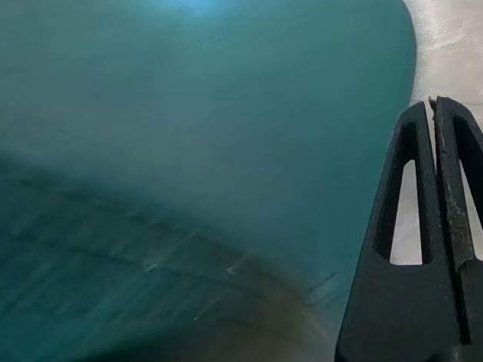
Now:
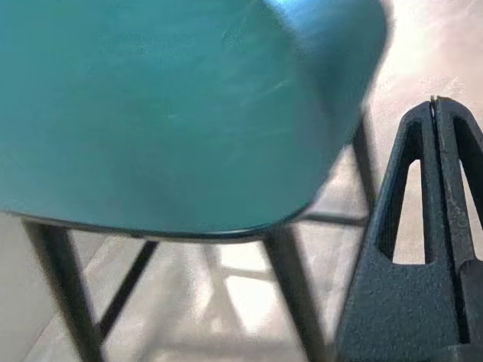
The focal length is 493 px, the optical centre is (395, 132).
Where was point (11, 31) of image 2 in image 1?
out of view
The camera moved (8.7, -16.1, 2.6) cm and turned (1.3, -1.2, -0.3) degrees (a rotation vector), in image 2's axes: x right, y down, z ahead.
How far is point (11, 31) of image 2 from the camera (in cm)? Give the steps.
Same point in image 1: out of view, so can't triangulate
Estimated depth: about 26.3 cm
